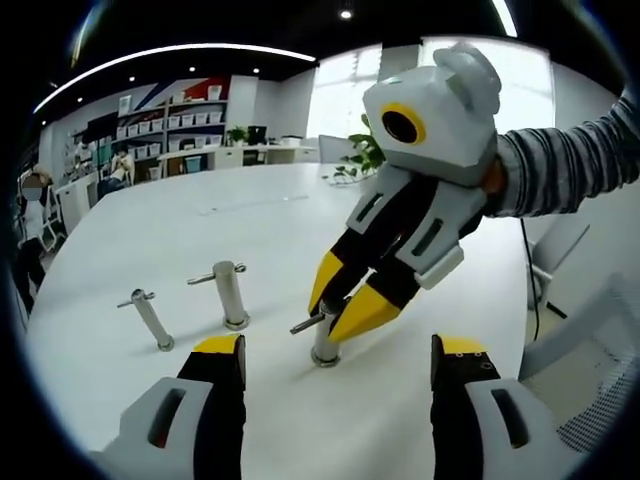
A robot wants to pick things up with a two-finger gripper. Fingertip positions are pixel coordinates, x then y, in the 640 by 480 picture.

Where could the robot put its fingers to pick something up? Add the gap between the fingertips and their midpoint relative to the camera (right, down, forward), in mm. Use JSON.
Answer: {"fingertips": [[180, 299], [266, 292]], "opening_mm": 82, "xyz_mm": [-97, 45, 162]}

